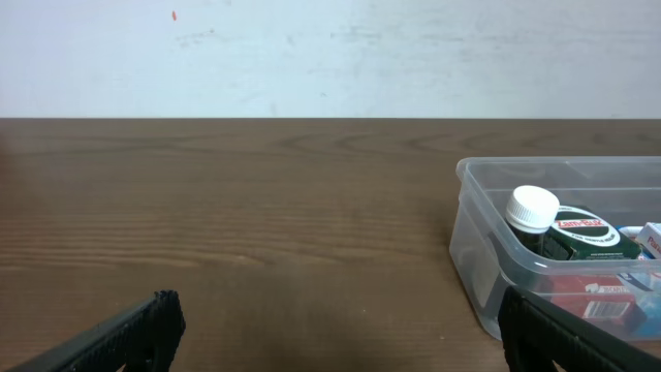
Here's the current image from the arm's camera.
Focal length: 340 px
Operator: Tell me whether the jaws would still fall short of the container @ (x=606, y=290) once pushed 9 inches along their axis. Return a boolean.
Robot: False
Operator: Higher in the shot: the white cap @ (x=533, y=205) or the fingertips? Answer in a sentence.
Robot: The white cap @ (x=533, y=205) is higher in the shot.
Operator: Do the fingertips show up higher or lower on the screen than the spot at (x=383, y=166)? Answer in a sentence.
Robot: In the image, the fingertips appear lower than the spot at (x=383, y=166).
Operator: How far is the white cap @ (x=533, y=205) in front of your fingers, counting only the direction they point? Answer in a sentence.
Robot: Projected onto the approach axis, the distance from the fingertips to the white cap @ (x=533, y=205) comes to 12.6 centimeters.
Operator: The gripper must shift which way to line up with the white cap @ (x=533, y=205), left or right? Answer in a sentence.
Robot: The white cap @ (x=533, y=205) lies to the gripper's right.
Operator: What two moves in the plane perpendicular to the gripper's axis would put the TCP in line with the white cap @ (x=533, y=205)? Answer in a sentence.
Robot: To center the white cap @ (x=533, y=205) on the tool axis, the gripper moves 13.5 centimeters right and 3.8 centimeters down.
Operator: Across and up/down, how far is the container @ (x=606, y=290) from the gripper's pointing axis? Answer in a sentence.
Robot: The in-plane displacement from the gripper axis to the container @ (x=606, y=290) amounts to 18.4 centimeters right and 8.8 centimeters down.
